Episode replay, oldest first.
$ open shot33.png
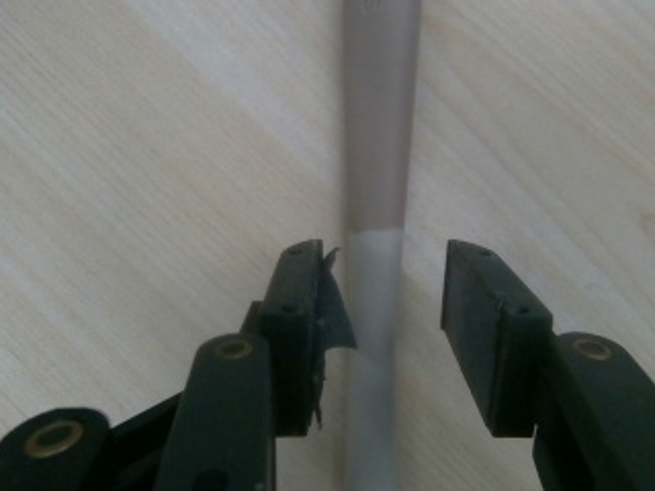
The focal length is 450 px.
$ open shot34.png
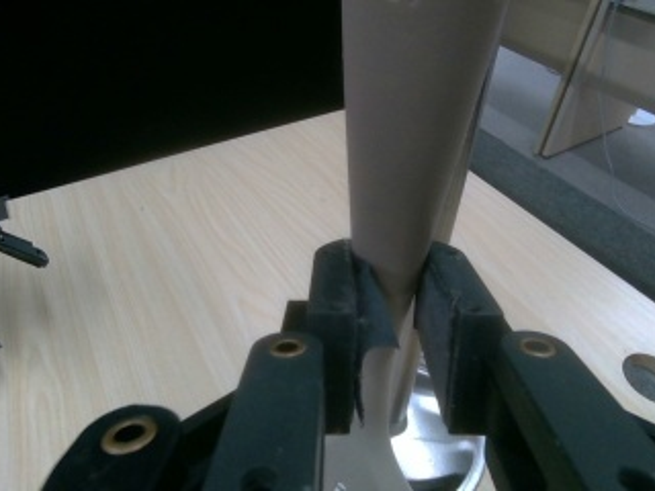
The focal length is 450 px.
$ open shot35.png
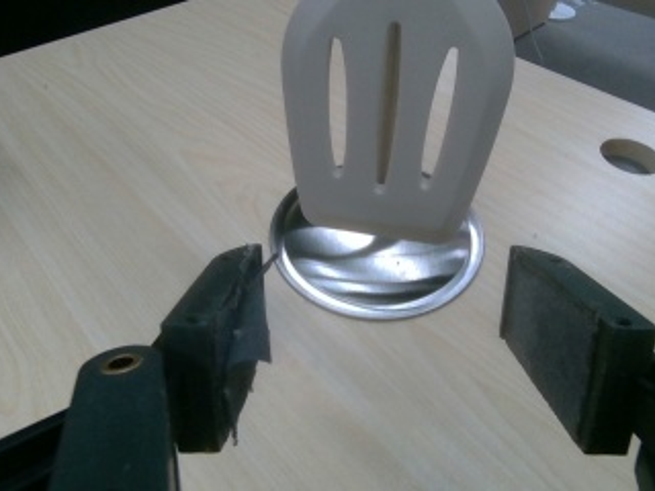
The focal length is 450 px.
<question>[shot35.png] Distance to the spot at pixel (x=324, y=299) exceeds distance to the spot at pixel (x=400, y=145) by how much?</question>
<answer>117 millimeters</answer>
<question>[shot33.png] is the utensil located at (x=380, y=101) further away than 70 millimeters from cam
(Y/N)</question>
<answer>Y</answer>
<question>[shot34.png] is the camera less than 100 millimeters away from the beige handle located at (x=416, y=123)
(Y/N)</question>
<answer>Y</answer>
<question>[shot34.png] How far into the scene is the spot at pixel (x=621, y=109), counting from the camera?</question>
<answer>1985 millimeters</answer>
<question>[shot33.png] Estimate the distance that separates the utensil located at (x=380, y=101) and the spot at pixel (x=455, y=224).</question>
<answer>45 millimeters</answer>
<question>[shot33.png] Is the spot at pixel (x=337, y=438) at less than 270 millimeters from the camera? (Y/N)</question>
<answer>Y</answer>
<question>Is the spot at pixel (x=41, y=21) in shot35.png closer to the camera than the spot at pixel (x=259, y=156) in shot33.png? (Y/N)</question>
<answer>N</answer>
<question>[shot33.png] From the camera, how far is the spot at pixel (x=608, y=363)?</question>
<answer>64 millimeters</answer>
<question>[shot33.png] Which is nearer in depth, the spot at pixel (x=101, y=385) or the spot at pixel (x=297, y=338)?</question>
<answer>The spot at pixel (x=297, y=338)</answer>
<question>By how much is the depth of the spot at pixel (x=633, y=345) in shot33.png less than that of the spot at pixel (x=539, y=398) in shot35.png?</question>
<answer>99 millimeters</answer>
